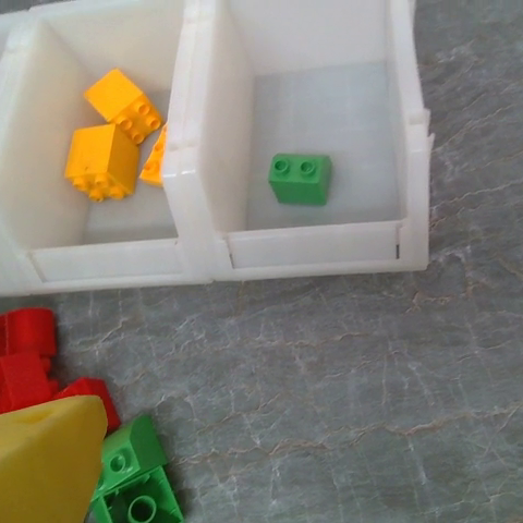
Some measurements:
Which way should the gripper drift, right or left, to bump into the green lego at (145, 500)?
Answer: left
If a tool sweeps the orange-yellow brick at (121, 102) leftward in the camera image, does the orange-yellow brick at (121, 102) get closer to the studs-up green brick at (300, 179)?
Answer: no
If the studs-up green brick at (300, 179) and the orange-yellow brick at (121, 102) traded places, would the studs-up green brick at (300, 179) end up to the left or right of the orange-yellow brick at (121, 102)?
Answer: left
Relative to the green lego at (145, 500), is steering to the left a move toward or away from it?
Answer: toward
